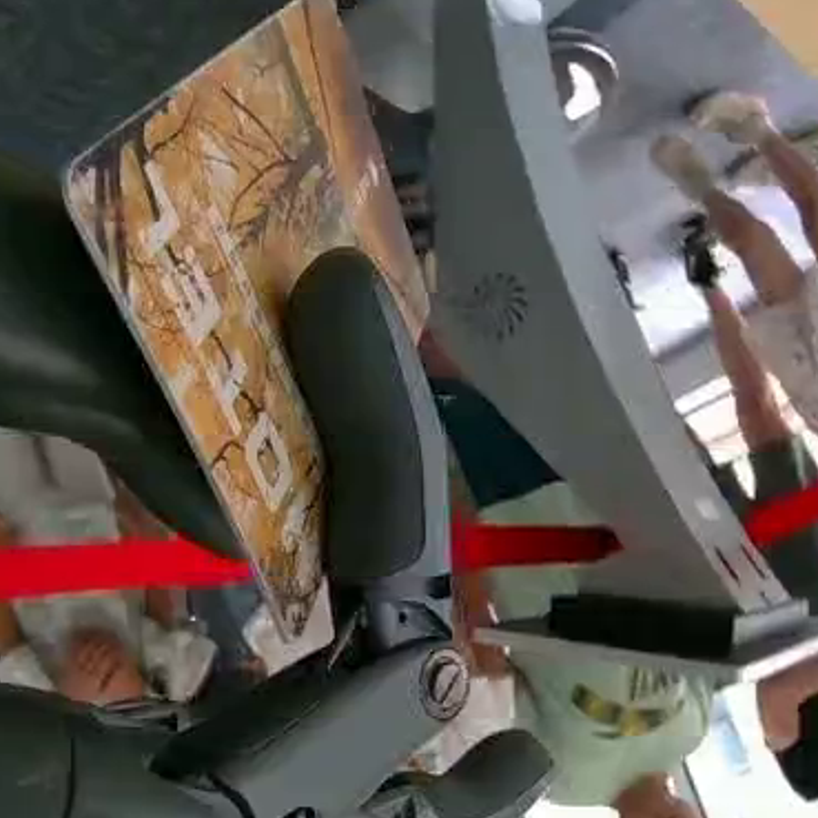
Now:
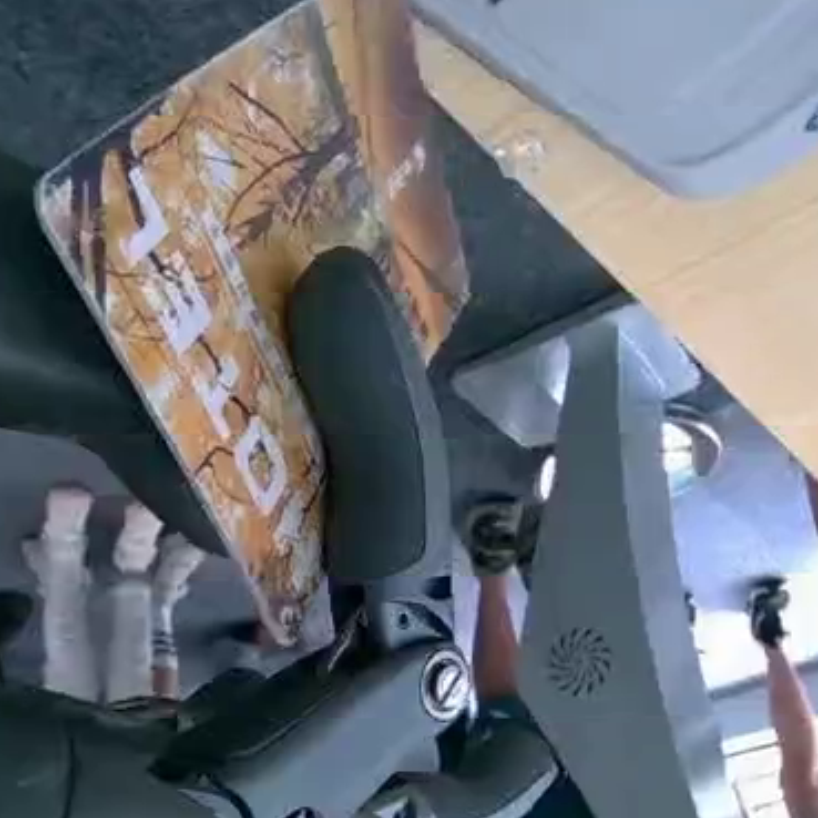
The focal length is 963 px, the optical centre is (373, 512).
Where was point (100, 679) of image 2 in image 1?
[45, 455]
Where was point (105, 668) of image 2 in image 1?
[46, 443]
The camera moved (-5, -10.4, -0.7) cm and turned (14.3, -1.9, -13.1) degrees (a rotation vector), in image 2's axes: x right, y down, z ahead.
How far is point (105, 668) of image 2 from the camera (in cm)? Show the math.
In image 1: (46, 443)
Lens distortion: small
With the camera's turn undone = (46, 443) rotated by (-14.3, 1.9, 13.1) degrees = (76, 614)
Disparity in y = 614 - 668 = -54 px
Pixels from centre = 614 - 512 = 102 px
Depth = (focal length · move down - pixels from centre · move ahead) / disparity = (963 · (-10.4) - 102 · (-0.7)) / (-54) = (-10015.2 - (-71.4)) / (-54) = -9943.8 / (-54) = 184.1 cm
